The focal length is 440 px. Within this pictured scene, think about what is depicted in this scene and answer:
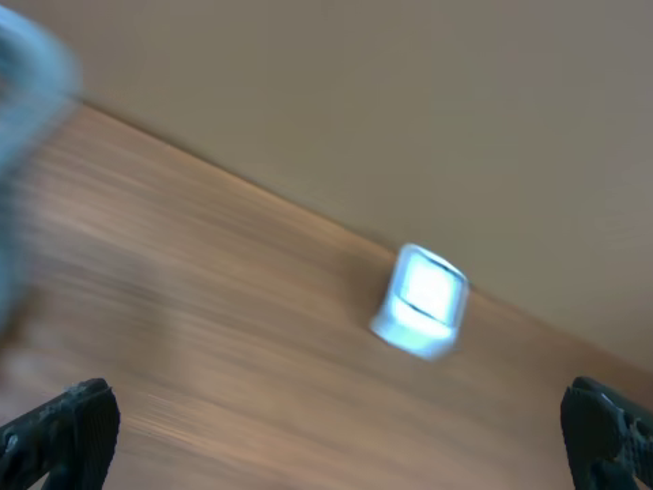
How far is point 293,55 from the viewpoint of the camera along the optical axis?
534 millimetres

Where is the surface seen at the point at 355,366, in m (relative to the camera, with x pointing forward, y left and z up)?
(0.585, -0.039, -0.162)

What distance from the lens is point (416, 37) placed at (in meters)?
0.48

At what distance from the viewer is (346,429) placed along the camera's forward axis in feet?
1.74

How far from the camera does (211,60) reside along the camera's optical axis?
566mm

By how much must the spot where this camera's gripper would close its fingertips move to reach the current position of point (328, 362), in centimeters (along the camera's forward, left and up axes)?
(47.9, 0.0, -11.9)

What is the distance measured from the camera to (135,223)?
0.59 metres

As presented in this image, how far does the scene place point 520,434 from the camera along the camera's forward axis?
0.62 meters

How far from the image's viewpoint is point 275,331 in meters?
0.57

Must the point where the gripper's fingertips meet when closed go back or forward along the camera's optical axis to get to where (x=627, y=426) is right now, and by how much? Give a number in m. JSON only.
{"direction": "back", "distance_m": 0.024}

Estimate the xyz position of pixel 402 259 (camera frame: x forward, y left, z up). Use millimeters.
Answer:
(646, -111, -21)

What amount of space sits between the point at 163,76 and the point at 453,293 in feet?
1.63

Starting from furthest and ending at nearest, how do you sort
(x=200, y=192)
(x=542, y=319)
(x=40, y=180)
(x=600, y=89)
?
(x=542, y=319), (x=200, y=192), (x=40, y=180), (x=600, y=89)

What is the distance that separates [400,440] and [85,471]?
523 millimetres

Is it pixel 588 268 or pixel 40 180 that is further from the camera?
pixel 588 268

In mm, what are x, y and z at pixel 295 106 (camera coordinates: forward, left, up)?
(586, 40, 182)

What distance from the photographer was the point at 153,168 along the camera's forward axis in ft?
2.13

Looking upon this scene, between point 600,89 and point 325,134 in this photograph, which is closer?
point 600,89

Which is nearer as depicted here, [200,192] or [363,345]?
[363,345]

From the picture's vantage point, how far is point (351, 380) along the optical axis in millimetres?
571

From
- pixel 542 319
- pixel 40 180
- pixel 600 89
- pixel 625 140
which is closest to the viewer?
pixel 600 89

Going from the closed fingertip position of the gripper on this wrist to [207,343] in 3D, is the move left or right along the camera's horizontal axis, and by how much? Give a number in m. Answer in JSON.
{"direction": "left", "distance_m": 0.143}

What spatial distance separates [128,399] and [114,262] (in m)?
0.17

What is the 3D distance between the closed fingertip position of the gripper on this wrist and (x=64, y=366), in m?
0.46

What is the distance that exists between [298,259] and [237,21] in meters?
0.32

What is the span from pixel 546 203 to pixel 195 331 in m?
0.49

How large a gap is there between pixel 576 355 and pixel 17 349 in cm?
82.2
